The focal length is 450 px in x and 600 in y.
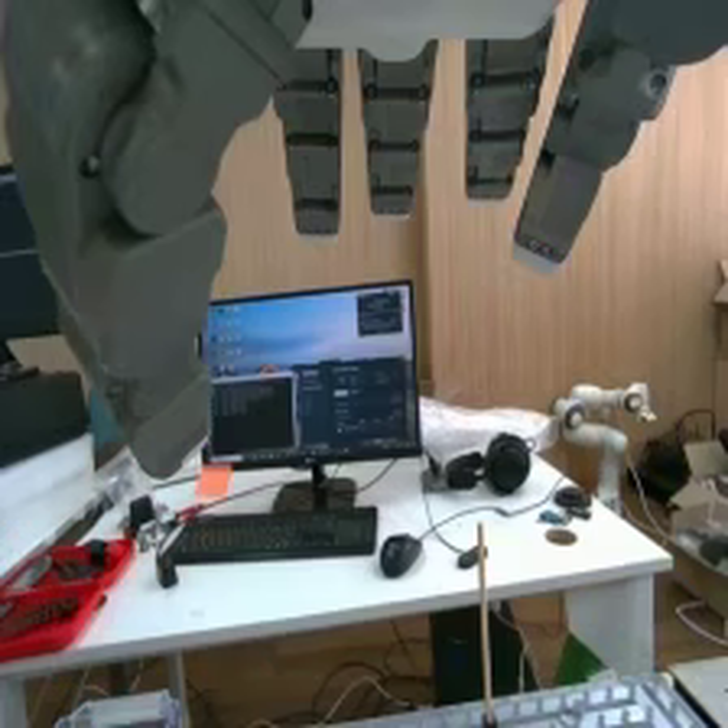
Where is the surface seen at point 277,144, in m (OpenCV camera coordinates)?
(-0.548, -0.991, 2.680)

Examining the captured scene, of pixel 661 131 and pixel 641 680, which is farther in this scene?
pixel 661 131

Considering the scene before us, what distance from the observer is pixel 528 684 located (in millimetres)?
1110

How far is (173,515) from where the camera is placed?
3.588ft

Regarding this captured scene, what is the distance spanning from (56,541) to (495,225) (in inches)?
93.89

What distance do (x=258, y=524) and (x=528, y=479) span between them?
672mm

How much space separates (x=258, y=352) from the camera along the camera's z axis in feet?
3.659

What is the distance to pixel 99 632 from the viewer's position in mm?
732

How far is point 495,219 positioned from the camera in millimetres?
2658

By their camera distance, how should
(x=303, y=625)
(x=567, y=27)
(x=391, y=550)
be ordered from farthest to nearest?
(x=567, y=27)
(x=391, y=550)
(x=303, y=625)

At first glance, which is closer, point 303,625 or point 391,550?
point 303,625

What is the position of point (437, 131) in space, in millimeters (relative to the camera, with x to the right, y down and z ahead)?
(398, -1013, 2586)

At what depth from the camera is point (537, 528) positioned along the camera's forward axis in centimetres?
91.6

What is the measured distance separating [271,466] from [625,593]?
2.546ft

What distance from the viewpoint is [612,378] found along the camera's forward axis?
283.8 centimetres

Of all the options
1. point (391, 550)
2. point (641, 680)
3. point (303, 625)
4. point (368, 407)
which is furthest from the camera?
point (368, 407)

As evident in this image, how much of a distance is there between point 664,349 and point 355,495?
8.677ft

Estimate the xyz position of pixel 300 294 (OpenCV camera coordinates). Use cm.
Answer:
(-17.0, -12.9, 111.4)

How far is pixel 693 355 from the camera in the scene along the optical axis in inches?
114.01

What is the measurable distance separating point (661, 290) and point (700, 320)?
12.53 inches

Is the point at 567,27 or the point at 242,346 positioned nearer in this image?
the point at 242,346

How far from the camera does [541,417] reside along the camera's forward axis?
125.9 centimetres

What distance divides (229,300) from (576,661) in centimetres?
121.7
